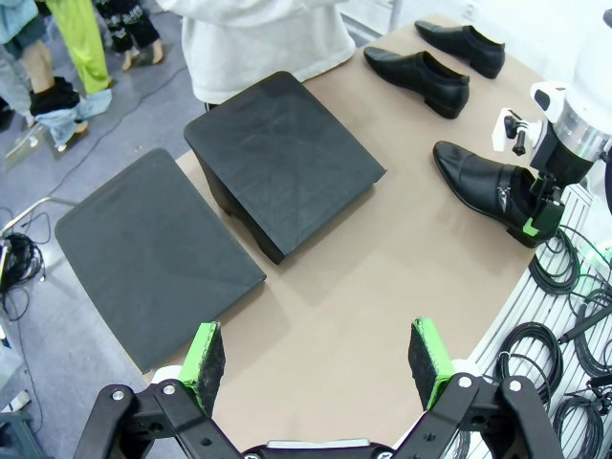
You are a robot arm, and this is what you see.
### What distance is point <89, 143> from the camera at?
[A] 797.4cm
[B] 178.0cm
[C] 483.8cm
[D] 293.5cm
B

### For my depth test, please say which of point <362, 325> and point <37, 340> is the farther object.
[A] point <37, 340>
[B] point <362, 325>
A

### Guess how far point <382, 105> is from the lens.
[A] 112.6cm
[B] 187.0cm
[C] 67.8cm
C

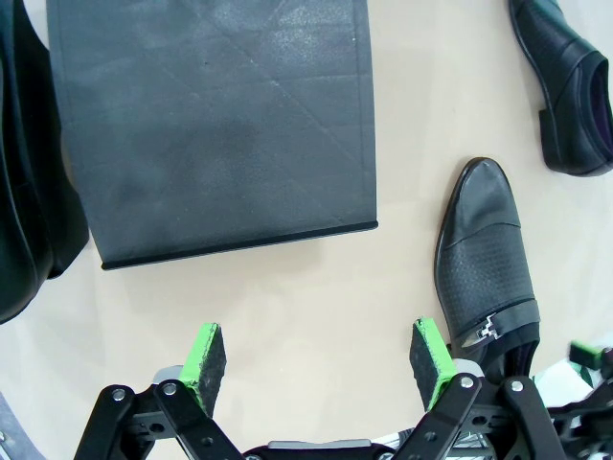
### What distance is point <437, 189> from the camera at?
[A] 63.5cm
[B] 32.2cm
B

### For my depth test, please say which of point <368, 170> and point <286, 394> is the farther object.
[A] point <368, 170>
[B] point <286, 394>
B

### Guess how far point <417, 300> is from the lens.
[A] 16.7cm
[B] 8.1cm
[C] 3.9cm
[D] 34.3cm
D

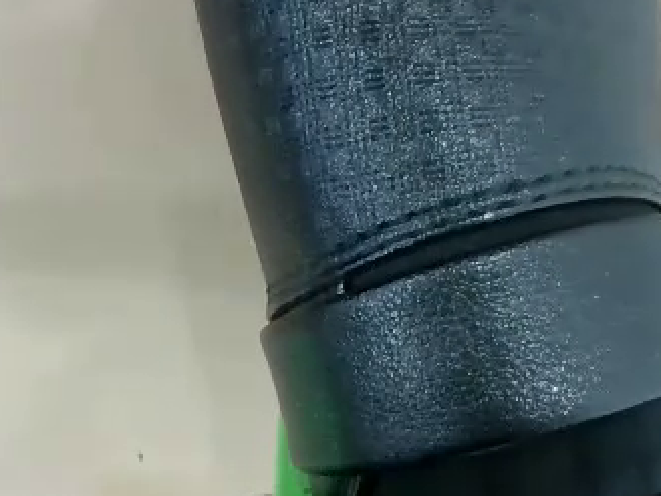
### What distance is point <482, 311> from the camera at?
[A] 3.8cm
[B] 7.7cm
B

### For my depth test, please say which of point <488, 470> and point <184, 132> is the farther object.
[A] point <184, 132>
[B] point <488, 470>
A

### Guess how far point <472, 75> is from the lens.
[A] 8.0cm
[B] 4.7cm
A

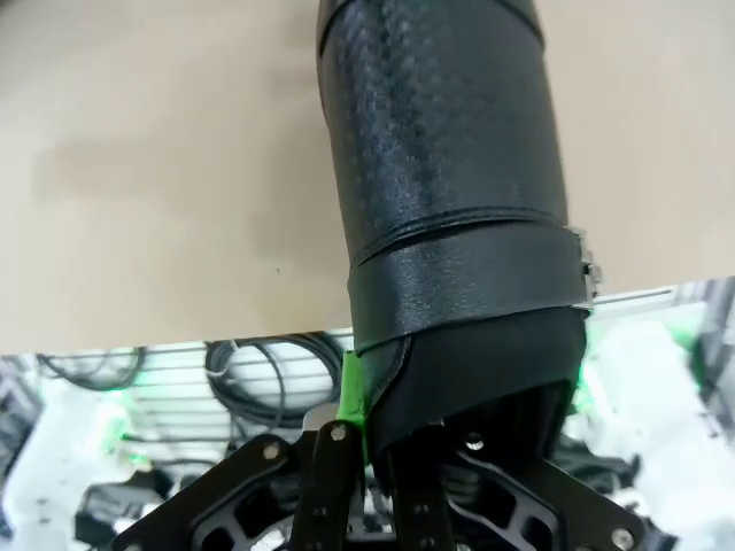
### What distance is point <122, 95> from the camera at?
[A] 19.6cm
[B] 41.3cm
[C] 86.8cm
A

### For my depth test, please say which of point <624, 31> and point <245, 317> is the farther object.
[A] point <245, 317>
[B] point <624, 31>
A

### Guess how far point <115, 333> is from the lens.
[A] 57.9cm
[B] 29.6cm
B

